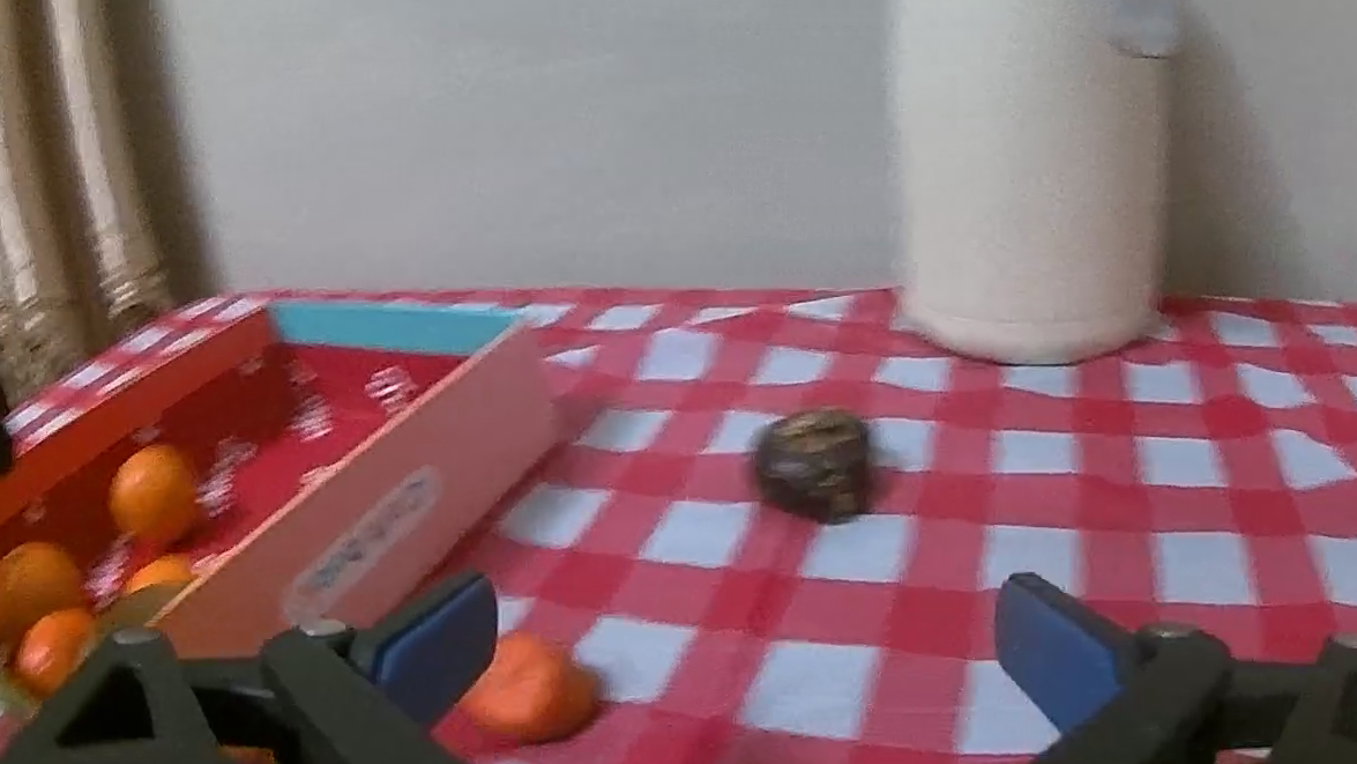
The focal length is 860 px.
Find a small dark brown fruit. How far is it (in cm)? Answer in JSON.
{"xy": [813, 462], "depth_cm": 28.1}
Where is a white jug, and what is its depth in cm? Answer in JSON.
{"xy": [1031, 39], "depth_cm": 31.1}
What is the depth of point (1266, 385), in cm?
32.8
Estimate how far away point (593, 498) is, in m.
0.313
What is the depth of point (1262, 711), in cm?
7.6
